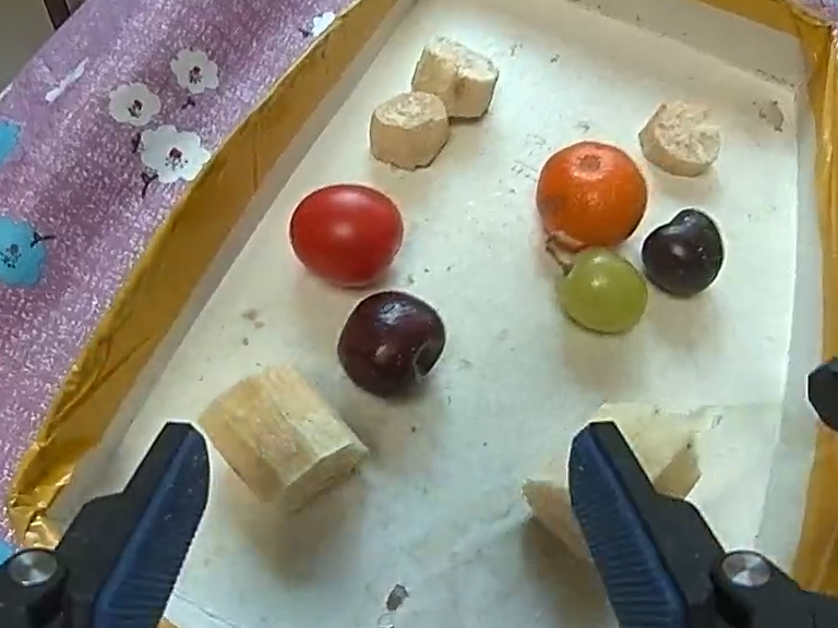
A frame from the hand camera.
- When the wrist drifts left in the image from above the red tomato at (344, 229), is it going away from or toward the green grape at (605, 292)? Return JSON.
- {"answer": "away from"}
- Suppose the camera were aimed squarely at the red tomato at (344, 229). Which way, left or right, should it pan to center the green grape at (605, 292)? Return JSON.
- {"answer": "right"}
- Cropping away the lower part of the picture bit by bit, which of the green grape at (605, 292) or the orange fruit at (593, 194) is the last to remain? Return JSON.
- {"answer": "the orange fruit"}
